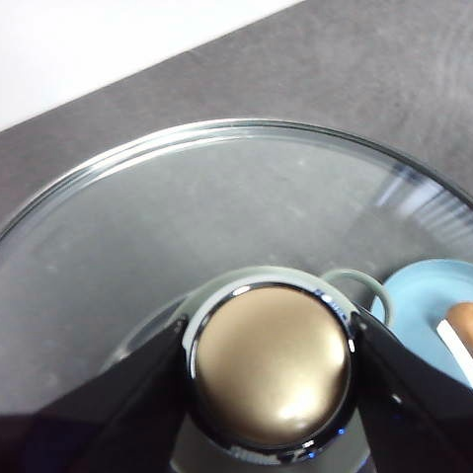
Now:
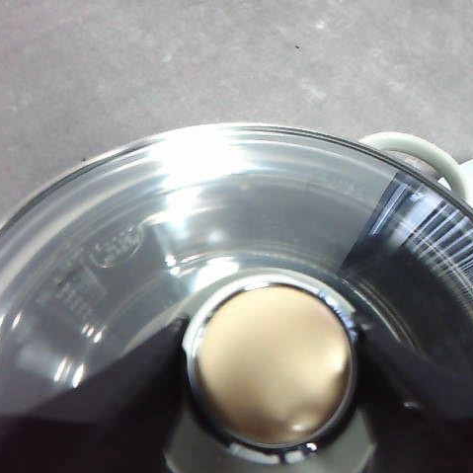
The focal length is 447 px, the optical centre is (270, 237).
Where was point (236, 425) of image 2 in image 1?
moved
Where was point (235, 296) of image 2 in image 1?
moved
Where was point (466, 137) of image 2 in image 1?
[409, 244]
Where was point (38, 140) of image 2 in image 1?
[101, 259]
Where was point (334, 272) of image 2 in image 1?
hidden
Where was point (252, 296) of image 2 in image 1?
moved
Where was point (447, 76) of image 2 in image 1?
[395, 197]
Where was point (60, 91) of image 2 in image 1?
[115, 221]
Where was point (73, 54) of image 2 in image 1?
[123, 192]
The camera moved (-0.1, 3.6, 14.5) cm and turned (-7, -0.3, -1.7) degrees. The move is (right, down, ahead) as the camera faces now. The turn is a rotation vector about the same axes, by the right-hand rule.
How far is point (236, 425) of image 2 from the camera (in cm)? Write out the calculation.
Match in image 1: it moved, so can't triangulate
Depth by eye ~ 9.7 cm
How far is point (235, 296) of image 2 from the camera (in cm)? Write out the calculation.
Match in image 1: it moved, so can't triangulate
Depth by eye ~ 10.8 cm
